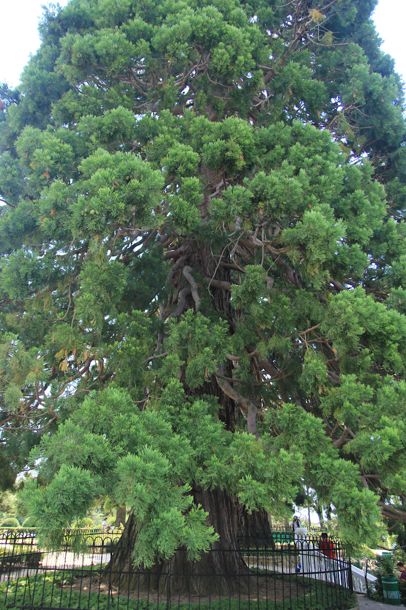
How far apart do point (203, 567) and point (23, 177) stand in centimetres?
658

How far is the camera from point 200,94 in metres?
6.01

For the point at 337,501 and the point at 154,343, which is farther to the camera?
the point at 154,343

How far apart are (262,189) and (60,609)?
18.2 ft

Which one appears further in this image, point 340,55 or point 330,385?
point 340,55

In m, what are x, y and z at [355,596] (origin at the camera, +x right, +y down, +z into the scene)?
(2.82, 5.40, 7.16)

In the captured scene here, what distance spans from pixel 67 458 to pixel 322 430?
85.9 inches

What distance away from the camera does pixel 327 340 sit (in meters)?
4.11

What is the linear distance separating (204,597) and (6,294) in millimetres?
5385

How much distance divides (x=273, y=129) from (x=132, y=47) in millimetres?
2396

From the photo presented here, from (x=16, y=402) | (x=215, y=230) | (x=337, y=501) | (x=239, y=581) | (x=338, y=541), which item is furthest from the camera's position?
(x=338, y=541)

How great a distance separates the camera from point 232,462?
11.6 feet

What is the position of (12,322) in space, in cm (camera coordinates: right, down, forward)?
(-254, 23, 516)

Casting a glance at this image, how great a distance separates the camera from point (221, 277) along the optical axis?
7.45 m

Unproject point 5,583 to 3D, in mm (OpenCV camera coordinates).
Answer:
(-3835, 5414, 7520)

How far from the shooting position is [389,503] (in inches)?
164

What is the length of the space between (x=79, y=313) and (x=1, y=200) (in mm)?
2854

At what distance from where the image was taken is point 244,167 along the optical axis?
5.16 metres

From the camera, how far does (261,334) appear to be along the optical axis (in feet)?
15.4

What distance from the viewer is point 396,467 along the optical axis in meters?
3.10

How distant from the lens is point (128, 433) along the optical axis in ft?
10.5

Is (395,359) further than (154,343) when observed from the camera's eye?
No

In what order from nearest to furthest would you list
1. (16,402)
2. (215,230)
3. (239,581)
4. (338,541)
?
(16,402), (215,230), (239,581), (338,541)
